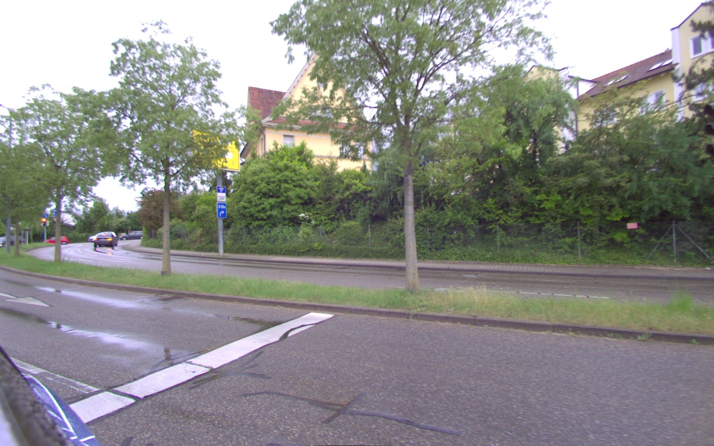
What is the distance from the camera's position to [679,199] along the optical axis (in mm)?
13116

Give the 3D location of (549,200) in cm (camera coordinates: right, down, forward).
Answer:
(838, -86, 1574)

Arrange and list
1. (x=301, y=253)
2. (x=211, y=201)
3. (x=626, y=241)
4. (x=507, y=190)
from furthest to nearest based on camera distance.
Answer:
(x=211, y=201)
(x=301, y=253)
(x=507, y=190)
(x=626, y=241)

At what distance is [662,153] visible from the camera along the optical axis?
13065 millimetres

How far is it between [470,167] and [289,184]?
11.5 metres

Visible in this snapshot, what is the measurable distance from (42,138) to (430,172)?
50.3ft

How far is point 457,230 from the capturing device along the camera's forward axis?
1648 cm

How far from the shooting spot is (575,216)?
1472cm

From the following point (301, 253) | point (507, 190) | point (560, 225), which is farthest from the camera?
point (301, 253)

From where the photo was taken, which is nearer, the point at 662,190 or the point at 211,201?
the point at 662,190

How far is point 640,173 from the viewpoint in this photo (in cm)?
1362

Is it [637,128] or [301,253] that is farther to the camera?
[301,253]

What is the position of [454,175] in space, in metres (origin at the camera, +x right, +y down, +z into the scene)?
(4.88, -2.16, 17.65)

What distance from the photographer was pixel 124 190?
11.1 metres

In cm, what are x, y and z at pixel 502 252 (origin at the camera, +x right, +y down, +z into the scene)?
(652, 131, 1595)

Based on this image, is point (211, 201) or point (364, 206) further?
point (211, 201)

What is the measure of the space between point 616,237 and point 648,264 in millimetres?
1453

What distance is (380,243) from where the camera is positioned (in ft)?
63.9

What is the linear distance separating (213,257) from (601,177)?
22.6 meters

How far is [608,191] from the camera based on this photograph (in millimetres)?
14428

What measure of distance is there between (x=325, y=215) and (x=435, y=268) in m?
8.18

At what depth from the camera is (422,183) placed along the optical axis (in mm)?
17592

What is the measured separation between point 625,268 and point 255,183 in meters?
19.4
